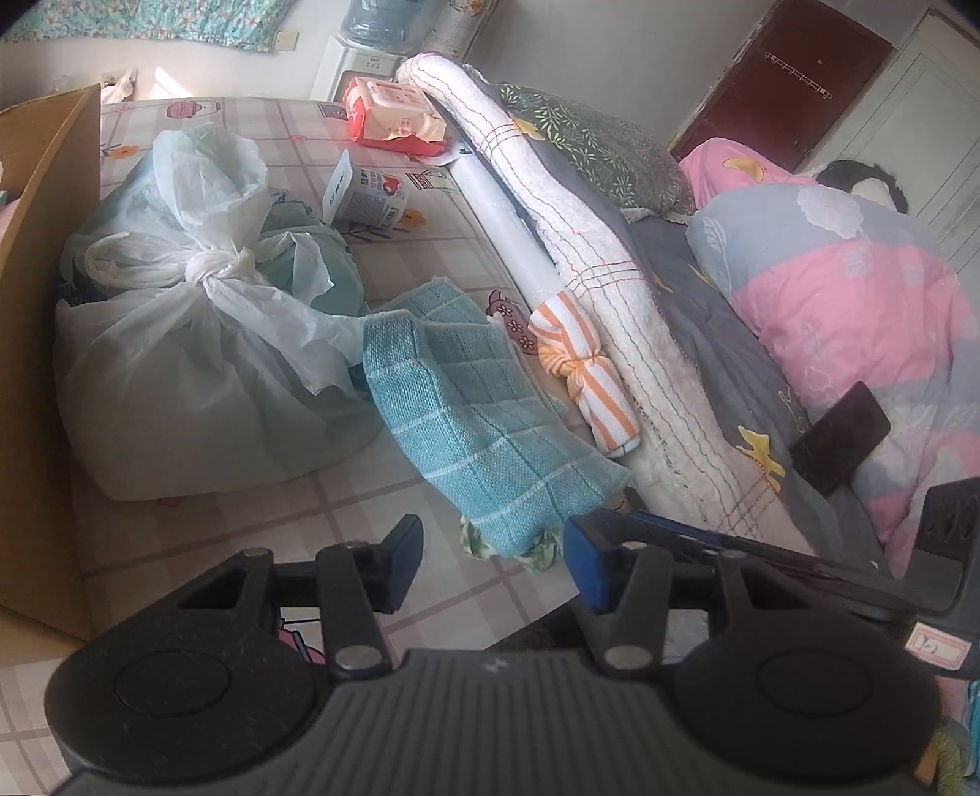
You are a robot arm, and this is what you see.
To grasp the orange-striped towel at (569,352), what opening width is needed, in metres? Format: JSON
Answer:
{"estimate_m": 0.04}
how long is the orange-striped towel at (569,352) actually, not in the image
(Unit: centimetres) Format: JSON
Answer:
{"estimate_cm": 13}
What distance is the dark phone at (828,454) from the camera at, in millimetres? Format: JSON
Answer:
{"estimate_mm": 419}
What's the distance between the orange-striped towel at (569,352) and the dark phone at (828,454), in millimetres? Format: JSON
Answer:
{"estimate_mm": 345}
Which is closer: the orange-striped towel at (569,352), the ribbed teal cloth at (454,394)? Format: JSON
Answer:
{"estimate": "ribbed teal cloth"}
